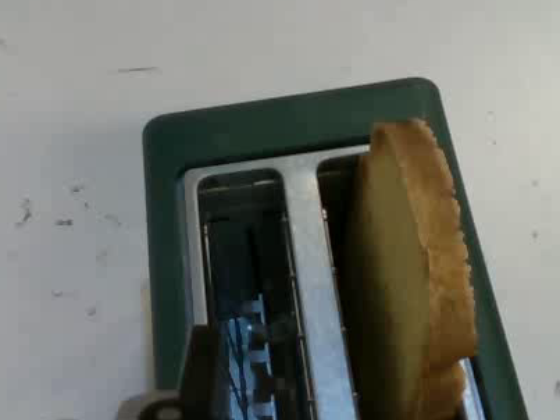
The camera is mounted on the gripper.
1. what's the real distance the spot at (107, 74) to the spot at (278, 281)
As the crow flies, the spot at (107, 74) to the spot at (278, 281) is 247 mm.
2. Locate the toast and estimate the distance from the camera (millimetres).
(412, 269), 268 mm
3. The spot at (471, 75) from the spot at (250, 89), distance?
Going straight from the spot at (471, 75) to the spot at (250, 89) covers 143 mm.
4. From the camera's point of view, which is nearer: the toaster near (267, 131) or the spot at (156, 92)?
Of the toaster near (267, 131) and the spot at (156, 92), the lower depth value goes to the toaster near (267, 131).
